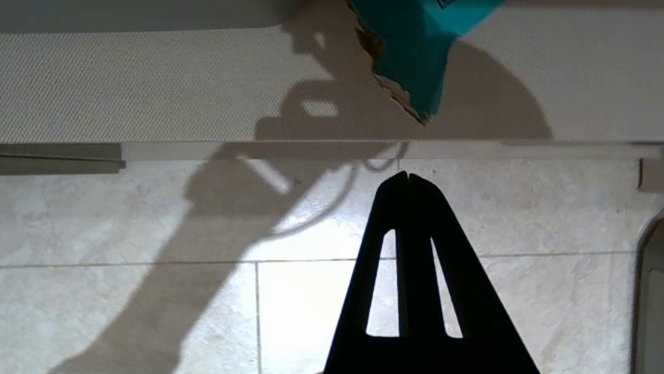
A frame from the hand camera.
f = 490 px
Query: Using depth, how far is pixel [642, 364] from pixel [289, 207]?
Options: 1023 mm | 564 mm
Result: 564 mm
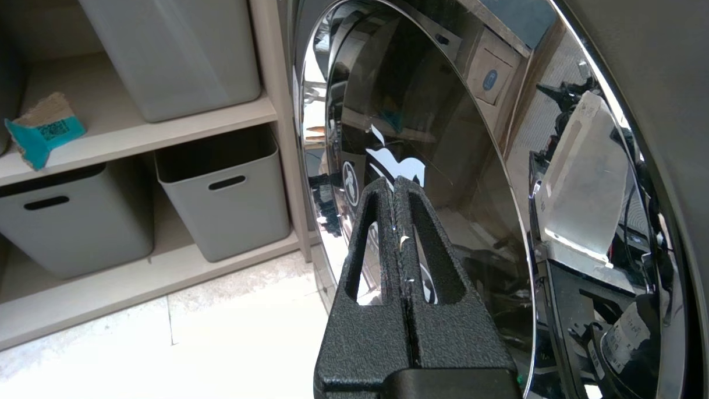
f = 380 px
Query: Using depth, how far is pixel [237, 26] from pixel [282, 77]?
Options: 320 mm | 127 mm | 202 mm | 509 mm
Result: 127 mm
